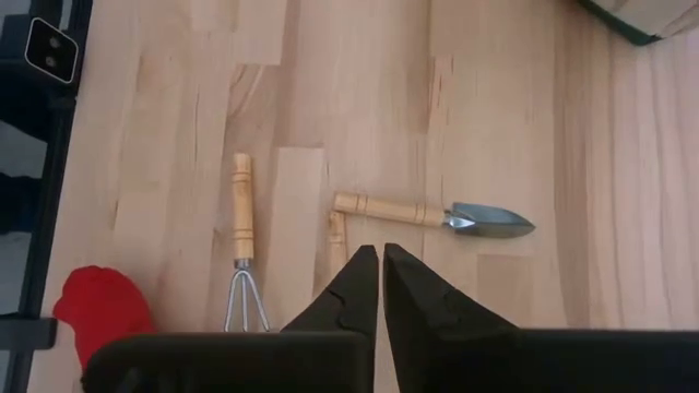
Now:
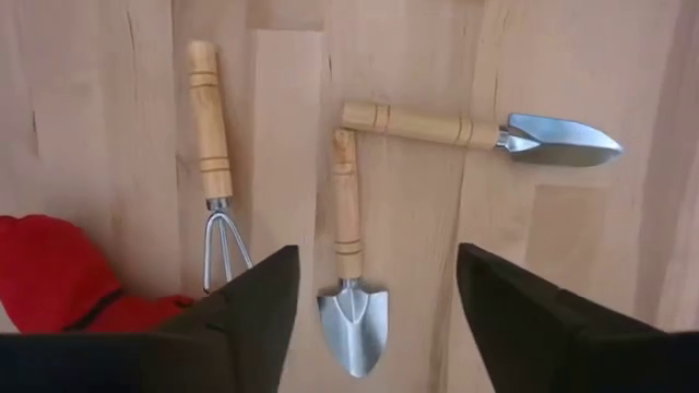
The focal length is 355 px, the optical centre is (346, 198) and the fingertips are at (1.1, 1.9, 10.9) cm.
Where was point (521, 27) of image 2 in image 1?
[454, 147]
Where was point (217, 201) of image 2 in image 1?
[242, 261]
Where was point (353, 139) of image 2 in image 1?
[342, 218]
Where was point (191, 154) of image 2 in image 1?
[226, 228]
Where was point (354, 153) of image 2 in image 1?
[343, 228]
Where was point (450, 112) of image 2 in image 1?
[410, 200]
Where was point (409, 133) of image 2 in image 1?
[381, 214]
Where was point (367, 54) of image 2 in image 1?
[353, 162]
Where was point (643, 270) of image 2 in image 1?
[570, 321]
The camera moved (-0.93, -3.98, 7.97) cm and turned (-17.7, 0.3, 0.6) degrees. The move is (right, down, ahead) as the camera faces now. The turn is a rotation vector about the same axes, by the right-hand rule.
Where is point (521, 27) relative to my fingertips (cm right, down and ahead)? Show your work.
Match in image 1: (454, 147)
Lens distortion: small
With the camera's turn undone = (454, 147) rotated by (17.7, -0.3, -0.6) degrees = (461, 25)
Shift in x = 461 - 521 = -60 px
Pixels from centre = 461 - 346 = 115 px
Depth = (focal length * move right - pixels from centre * move ahead) / shift = (355 * (-0.93) - 115 * 7.97) / (-60) = (-330.15 - 916.55) / (-60) = -1246.7 / (-60) = 20.8 cm
Right of the camera ~ 10.4 cm
Down from the camera ~ -10.1 cm
Offset = (right, down, depth) - fingertips = (10.4, -10.1, 20.8) - (1.1, 1.9, 10.9) = (9.3, -12.0, 9.9) cm
Is that point where the fingertips would close? no
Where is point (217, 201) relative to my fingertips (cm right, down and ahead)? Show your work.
Match in image 1: (242, 261)
Lens distortion: small
With the camera's turn undone = (242, 261) rotated by (17.7, -0.3, -0.6) degrees = (241, 152)
Shift in y = 152 - 201 = -49 px
Pixels from centre = 152 - 198 = -46 px
Depth = (focal length * move down - pixels from centre * move ahead) / shift = (355 * (-3.98) - (-46) * 7.97) / (-49) = (-1412.9 - (-366.62)) / (-49) = -1046.28 / (-49) = 21.4 cm
Right of the camera = (x - centre x) * depth / focal length = (217 - 346) * 21.4 / 355 = -7.8 cm
Down from the camera = (y - centre y) * depth / focal length = (201 - 198) * 21.4 / 355 = 0.2 cm
Offset = (right, down, depth) - fingertips = (-7.8, 0.2, 21.4) - (1.1, 1.9, 10.9) = (-8.9, -1.7, 10.5) cm
Is that point where the fingertips would close? no
